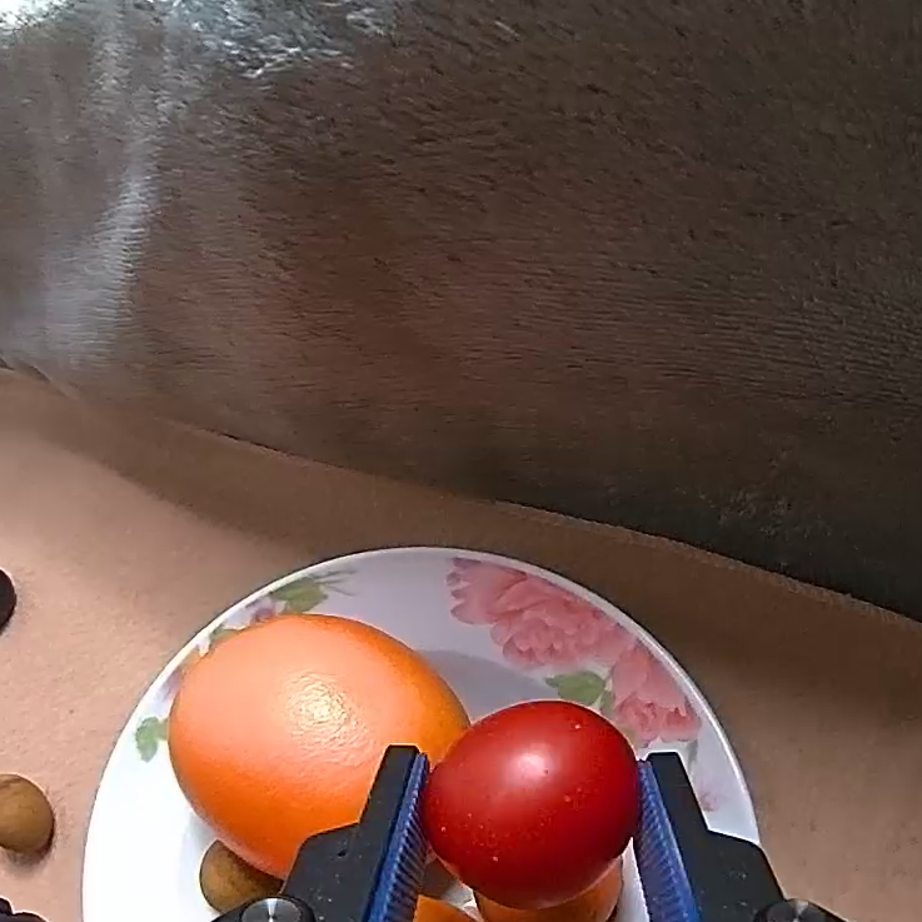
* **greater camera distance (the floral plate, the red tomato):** the floral plate
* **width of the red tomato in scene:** 1.3 in
